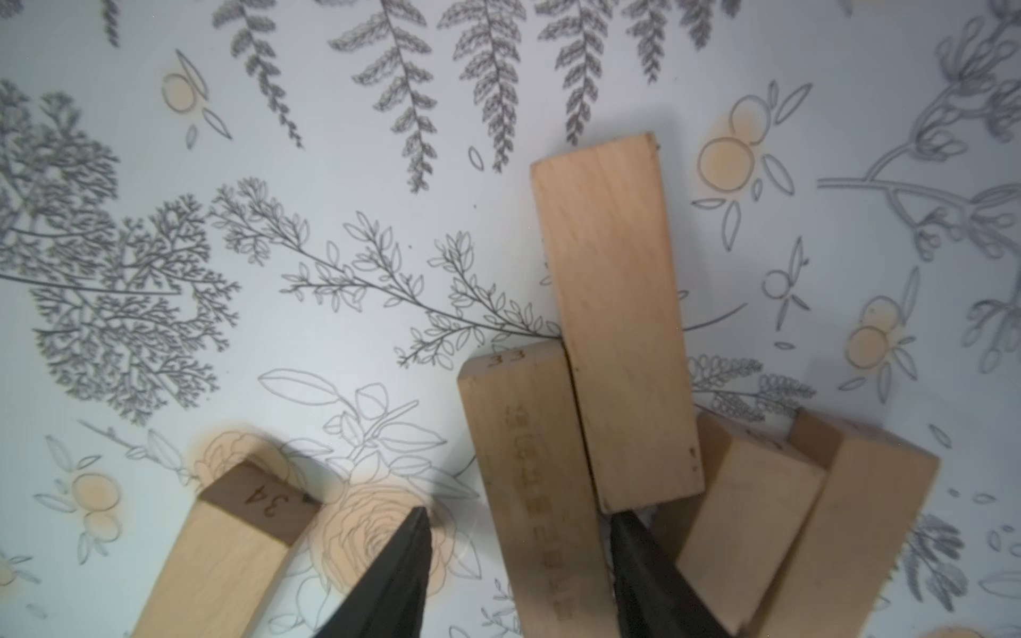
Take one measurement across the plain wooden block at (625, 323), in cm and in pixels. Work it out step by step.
True size: about 2.6 cm
Opposite edges: (563, 336), (679, 313)
Size in pixels = sqrt((679 - 563)^2 + (336 - 313)^2) = 118 px
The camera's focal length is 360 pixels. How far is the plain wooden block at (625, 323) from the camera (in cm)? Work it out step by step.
Distance from the camera = focal length * true size / size in pixels = 360 * 2.6 / 118 = 7.9 cm
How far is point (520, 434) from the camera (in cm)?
8.5
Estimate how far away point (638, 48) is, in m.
0.082
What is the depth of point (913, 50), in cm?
8.1
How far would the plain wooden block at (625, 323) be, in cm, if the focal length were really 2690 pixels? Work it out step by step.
Distance from the camera = focal length * true size / size in pixels = 2690 * 2.6 / 118 = 59.3 cm
